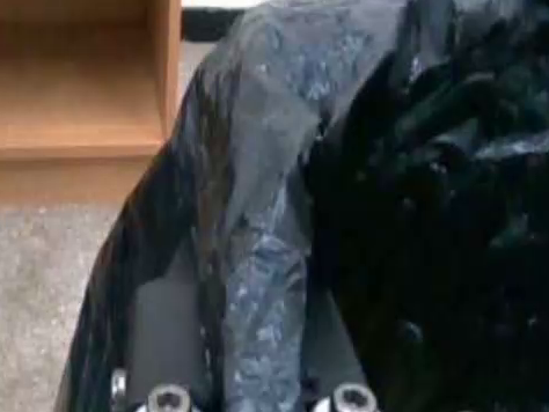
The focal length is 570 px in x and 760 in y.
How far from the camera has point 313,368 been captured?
103mm

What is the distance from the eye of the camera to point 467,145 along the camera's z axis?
0.20 meters

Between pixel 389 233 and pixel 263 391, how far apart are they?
0.13 m

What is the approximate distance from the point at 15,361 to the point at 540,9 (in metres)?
0.49

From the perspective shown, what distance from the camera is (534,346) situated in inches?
10.26

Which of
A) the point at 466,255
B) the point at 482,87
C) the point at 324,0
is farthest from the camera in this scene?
the point at 466,255

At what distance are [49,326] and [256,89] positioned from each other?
1.634 feet

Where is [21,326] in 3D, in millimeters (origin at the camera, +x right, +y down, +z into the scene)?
(-261, 93, 545)

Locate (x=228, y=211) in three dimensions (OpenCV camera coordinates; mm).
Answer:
(-9, 1, 111)

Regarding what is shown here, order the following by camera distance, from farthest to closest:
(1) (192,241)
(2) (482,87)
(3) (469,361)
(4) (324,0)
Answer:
(3) (469,361), (2) (482,87), (4) (324,0), (1) (192,241)

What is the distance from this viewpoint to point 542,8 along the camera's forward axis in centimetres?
19.8

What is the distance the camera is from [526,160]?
21.9 cm

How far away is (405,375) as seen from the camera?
0.24m

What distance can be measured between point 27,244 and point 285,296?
1.963 ft

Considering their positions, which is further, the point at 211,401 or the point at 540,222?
the point at 540,222

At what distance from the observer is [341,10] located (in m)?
0.15

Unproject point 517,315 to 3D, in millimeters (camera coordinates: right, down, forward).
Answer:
(99, 35, 254)

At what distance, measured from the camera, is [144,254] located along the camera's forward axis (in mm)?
149

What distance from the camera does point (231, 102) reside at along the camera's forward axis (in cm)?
12.7

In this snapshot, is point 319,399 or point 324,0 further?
point 324,0

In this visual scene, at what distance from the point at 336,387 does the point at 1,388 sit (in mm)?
486

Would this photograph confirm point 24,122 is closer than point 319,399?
No

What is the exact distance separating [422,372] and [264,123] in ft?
0.53
